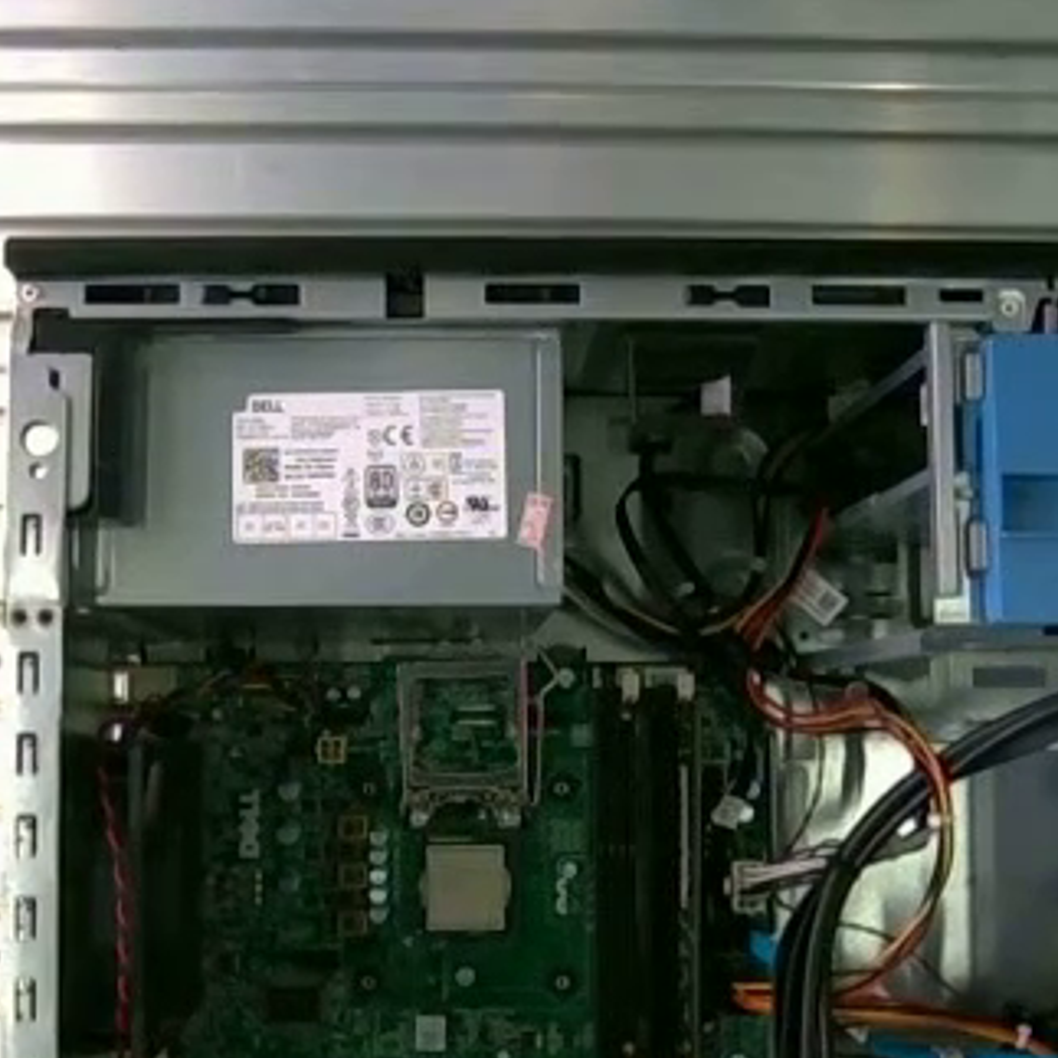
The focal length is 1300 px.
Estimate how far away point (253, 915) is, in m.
0.51
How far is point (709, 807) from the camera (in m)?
0.50
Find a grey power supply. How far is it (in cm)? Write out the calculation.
Pixel: (378, 473)
Opposite edges: (132, 474), (561, 474)
Span in pixels = 561 − 132 = 429 px
Actual span ≈ 12.2 cm
Distance from the camera = focal length × actual span ÷ span in pixels = 1300 × 12.2 ÷ 429 = 37.0 cm
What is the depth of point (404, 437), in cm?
37.0
